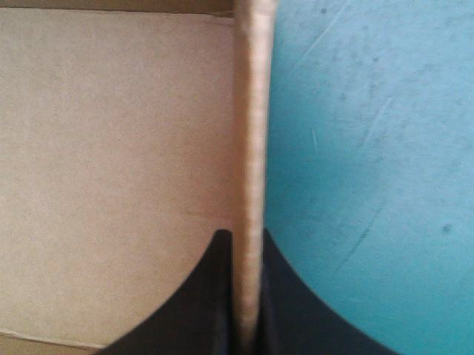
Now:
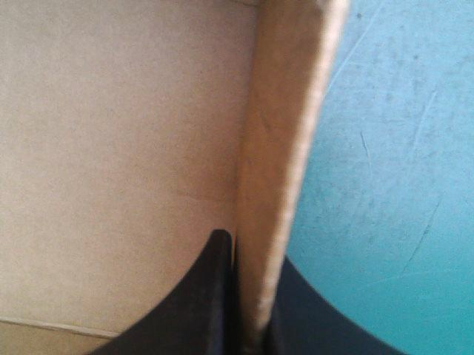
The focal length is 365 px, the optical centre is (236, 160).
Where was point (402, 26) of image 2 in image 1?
[365, 27]
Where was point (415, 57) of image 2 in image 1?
[375, 59]
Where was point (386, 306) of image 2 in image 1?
hidden
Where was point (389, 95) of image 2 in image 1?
[343, 94]
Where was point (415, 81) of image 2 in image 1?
[372, 84]
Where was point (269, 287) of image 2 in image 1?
moved
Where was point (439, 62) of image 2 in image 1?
[399, 68]
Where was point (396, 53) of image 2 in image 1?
[356, 53]
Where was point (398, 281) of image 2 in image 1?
[330, 278]
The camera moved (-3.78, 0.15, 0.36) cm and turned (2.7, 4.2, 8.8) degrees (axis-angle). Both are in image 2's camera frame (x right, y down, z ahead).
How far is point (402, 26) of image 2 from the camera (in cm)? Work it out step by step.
Match in image 1: (365, 27)
Lens distortion: small
Without the rotation = (365, 27) rotated by (-2.7, -4.2, -8.8) degrees = (314, 33)
Shift in x = 314 - 402 = -88 px
Pixels from centre = 314 - 236 = 78 px
Depth = (focal length * move right - pixels from centre * move ahead) / shift = (365 * (-3.78) - 78 * 0.36) / (-88) = (-1379.7 - 28.08) / (-88) = -1407.78 / (-88) = 16.0 cm
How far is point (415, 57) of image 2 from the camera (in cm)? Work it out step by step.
Match in image 1: (375, 59)
Lens distortion: small
Without the rotation = (375, 59) rotated by (-2.7, -4.2, -8.8) degrees = (329, 62)
Shift in x = 329 - 415 = -86 px
Pixels from centre = 329 - 236 = 93 px
Depth = (focal length * move right - pixels from centre * move ahead) / shift = (365 * (-3.78) - 93 * 0.36) / (-86) = (-1379.7 - 33.48) / (-86) = -1413.18 / (-86) = 16.4 cm
